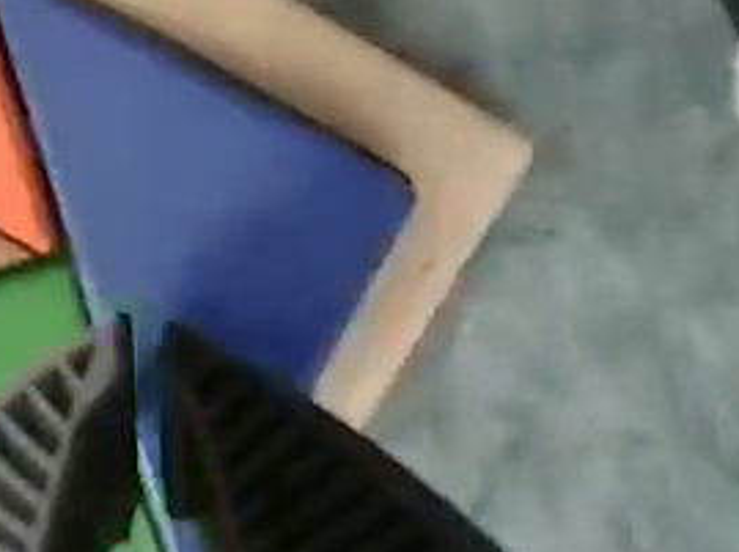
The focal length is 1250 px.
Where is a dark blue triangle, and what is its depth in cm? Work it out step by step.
Position in the image: (223, 215)
Edge pixels: (83, 280), (405, 178)
Size in the image = √((405 - 83)² + (280 - 178)²) = 338 px
True size ≈ 3.3 cm
Depth = focal length · true size / size in the image = 1250 · 3.3 / 338 = 12.2 cm
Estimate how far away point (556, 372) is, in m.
0.139
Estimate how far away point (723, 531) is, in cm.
14.3
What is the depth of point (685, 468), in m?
0.141
